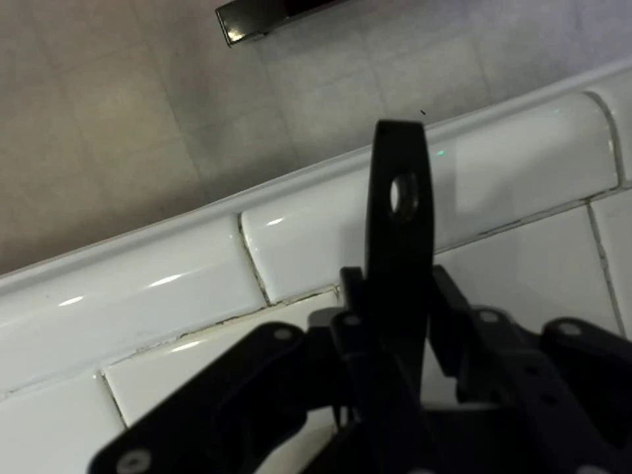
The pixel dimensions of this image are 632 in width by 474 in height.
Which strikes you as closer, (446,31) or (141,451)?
(141,451)

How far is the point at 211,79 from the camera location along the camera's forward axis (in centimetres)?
109.8

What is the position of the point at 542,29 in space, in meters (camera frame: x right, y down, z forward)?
(0.494, -0.455, 1.067)

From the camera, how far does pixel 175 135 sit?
111.9cm

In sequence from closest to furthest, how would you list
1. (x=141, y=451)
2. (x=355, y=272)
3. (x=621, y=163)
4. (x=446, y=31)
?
(x=141, y=451)
(x=355, y=272)
(x=621, y=163)
(x=446, y=31)

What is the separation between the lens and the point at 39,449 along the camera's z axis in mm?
219

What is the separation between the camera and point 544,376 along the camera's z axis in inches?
3.79

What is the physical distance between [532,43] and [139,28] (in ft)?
2.865

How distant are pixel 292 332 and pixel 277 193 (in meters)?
0.120

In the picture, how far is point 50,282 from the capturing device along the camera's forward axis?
0.212 meters

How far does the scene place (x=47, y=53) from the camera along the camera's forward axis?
3.606ft

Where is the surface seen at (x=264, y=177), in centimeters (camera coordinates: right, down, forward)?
(-12.1, -13.9, 112.6)

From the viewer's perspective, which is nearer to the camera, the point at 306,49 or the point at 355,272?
the point at 355,272

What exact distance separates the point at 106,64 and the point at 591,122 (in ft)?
3.724

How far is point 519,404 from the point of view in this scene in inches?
3.48

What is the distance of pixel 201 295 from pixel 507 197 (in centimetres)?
13.4

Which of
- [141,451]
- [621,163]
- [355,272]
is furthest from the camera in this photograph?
[621,163]

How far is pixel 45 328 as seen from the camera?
0.685 feet

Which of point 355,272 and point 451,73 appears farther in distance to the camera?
point 451,73

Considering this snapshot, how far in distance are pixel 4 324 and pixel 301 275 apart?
0.431ft

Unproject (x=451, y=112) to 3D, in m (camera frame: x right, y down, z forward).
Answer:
(0.305, -0.282, 1.098)

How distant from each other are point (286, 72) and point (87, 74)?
0.459 meters

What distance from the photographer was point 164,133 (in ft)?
3.671
